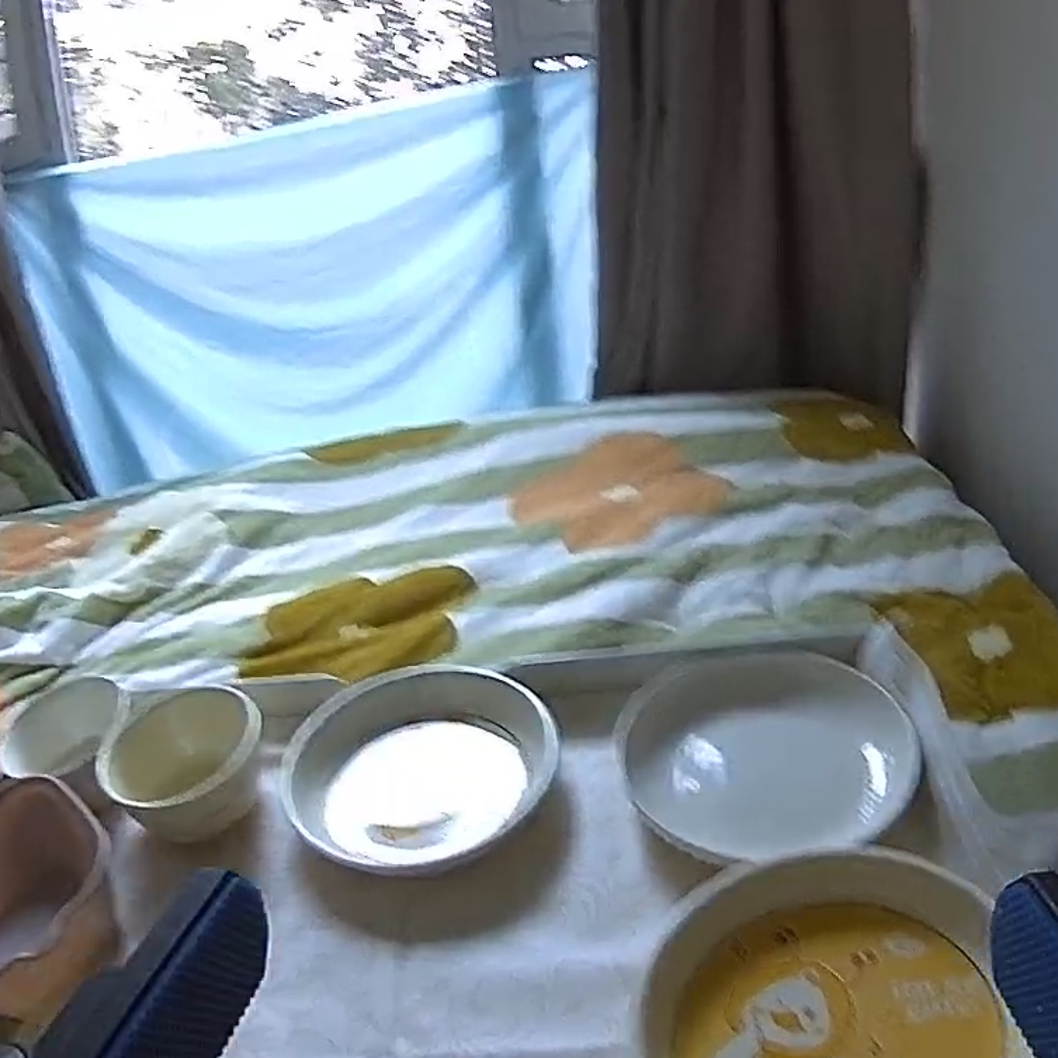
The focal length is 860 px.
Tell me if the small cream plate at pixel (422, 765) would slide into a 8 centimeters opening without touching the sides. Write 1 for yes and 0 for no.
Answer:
0
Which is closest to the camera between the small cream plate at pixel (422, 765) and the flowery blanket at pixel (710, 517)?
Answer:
the small cream plate
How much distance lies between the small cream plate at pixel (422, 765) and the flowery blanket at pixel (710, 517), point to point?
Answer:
about 65.8 centimeters
